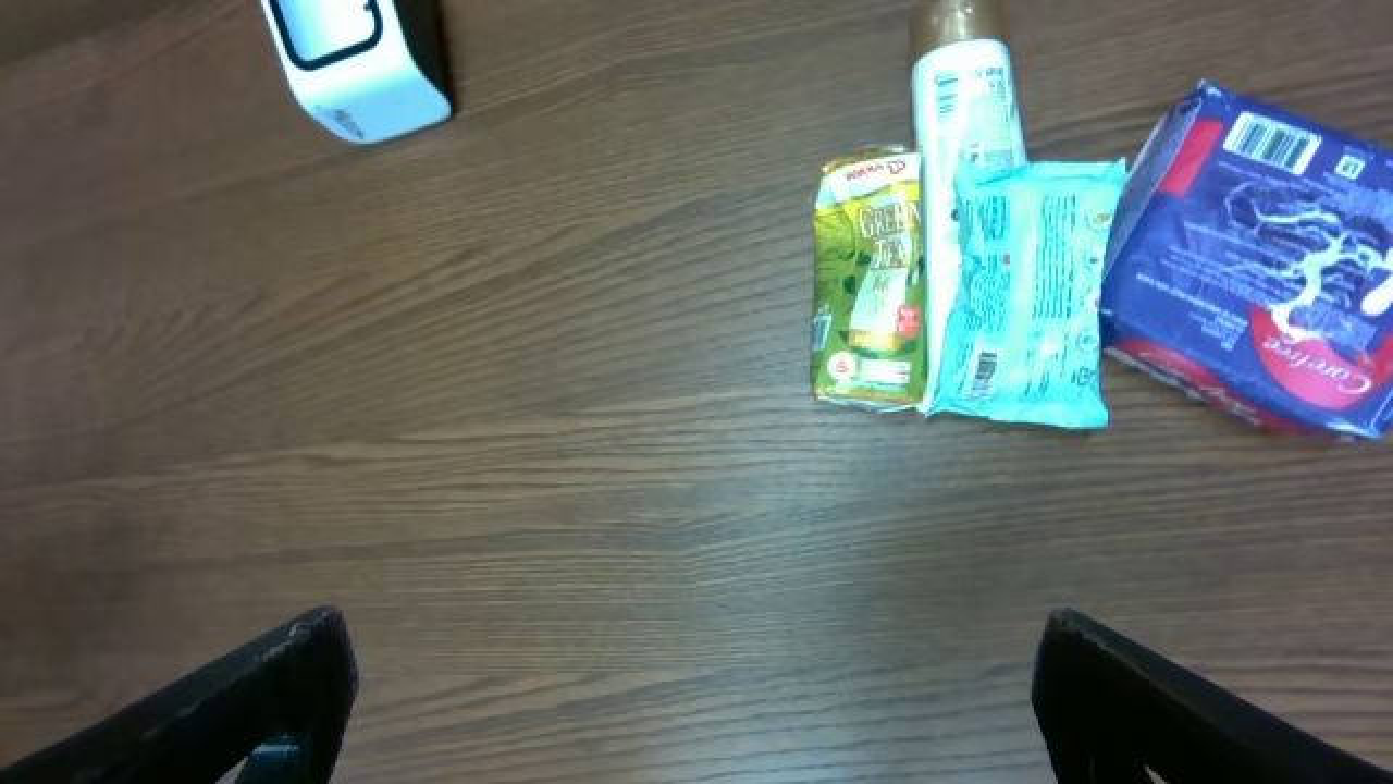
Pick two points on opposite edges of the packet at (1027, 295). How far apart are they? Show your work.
Real size ≈ 12.5 cm
Edge pixels: (1019, 422), (1037, 163)
Size in the image = sqrt((1037 - 1019)^2 + (422 - 163)^2) = 260 px
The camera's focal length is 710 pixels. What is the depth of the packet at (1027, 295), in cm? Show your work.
Distance from the camera = focal length * real size / size in the image = 710 * 12.5 / 260 = 34.1 cm
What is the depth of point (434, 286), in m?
0.484
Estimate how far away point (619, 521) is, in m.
0.437
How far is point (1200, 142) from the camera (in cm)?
31.7
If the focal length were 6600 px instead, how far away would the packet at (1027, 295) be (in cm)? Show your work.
Distance from the camera = focal length * real size / size in the image = 6600 * 12.5 / 260 = 317.3 cm
